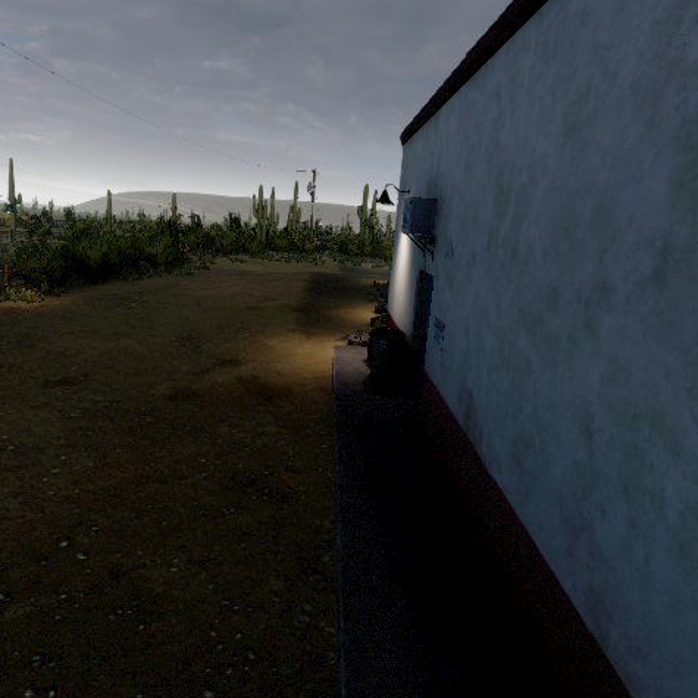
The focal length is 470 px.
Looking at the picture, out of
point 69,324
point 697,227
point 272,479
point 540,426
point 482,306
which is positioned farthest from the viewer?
point 69,324

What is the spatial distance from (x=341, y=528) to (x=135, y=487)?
7.33 ft

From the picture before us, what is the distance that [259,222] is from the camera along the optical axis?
5423cm

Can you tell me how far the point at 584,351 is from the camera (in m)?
2.91

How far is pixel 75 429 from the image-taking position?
20.0 feet

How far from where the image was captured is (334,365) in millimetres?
9630

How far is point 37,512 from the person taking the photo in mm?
4576

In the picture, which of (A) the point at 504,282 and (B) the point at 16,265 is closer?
(A) the point at 504,282

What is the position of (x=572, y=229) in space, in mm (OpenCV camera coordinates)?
(1502, -812, 3073)

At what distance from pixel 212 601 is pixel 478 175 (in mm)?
4777

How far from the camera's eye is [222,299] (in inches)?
616

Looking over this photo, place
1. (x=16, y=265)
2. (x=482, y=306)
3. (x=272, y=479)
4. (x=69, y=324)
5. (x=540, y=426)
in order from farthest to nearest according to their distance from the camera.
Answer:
(x=16, y=265) → (x=69, y=324) → (x=272, y=479) → (x=482, y=306) → (x=540, y=426)

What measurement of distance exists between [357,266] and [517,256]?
34154mm

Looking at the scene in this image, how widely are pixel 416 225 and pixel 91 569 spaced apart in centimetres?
557

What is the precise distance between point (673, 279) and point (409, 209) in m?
5.22

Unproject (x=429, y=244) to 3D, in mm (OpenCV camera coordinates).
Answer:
(1269, -1661, 7191)

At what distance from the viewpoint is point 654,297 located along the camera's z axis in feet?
7.52

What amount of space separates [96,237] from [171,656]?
59.3ft

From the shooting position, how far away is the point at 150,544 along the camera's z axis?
4334 mm

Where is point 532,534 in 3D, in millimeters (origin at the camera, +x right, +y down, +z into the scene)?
(1323, 1303, 3517)

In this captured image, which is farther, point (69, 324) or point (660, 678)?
point (69, 324)

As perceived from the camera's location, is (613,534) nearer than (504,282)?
Yes

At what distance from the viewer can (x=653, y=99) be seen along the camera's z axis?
2.31 meters
